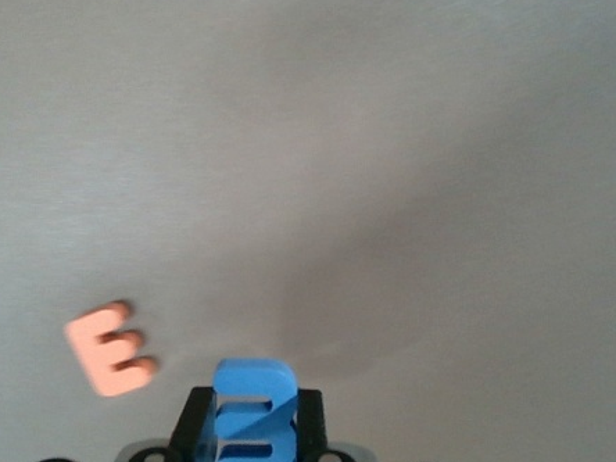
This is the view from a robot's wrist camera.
Which way should I push the blue letter located at (251,426) to get it farther from the pale orange letter located at (111,353): right or left, from the camera's view?
Answer:
Right.
Measuring in pixels up from the bottom edge of the photo, is the blue letter located at (251,426) at a greater height than the pale orange letter located at (111,353)?
Answer:
No.
If the arm on the image's left takes whichever of the two is further left, which does it take, the blue letter located at (251,426) or the pale orange letter located at (111,353)?
Answer:
The pale orange letter.
